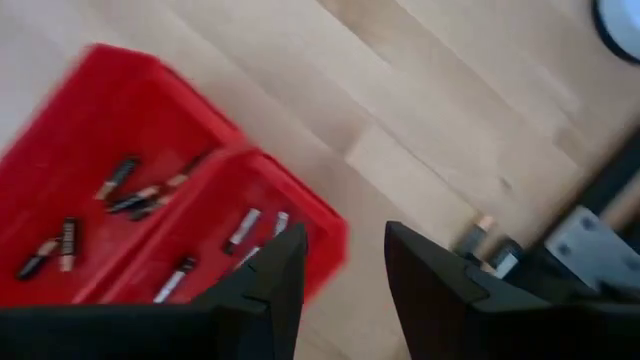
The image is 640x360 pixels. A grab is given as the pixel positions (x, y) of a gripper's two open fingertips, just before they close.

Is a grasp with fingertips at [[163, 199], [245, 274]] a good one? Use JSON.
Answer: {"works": true}

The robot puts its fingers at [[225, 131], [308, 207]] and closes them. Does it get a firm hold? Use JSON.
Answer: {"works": false, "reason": "off_balance"}

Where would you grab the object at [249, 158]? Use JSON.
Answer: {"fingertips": [[149, 211], [233, 288]]}

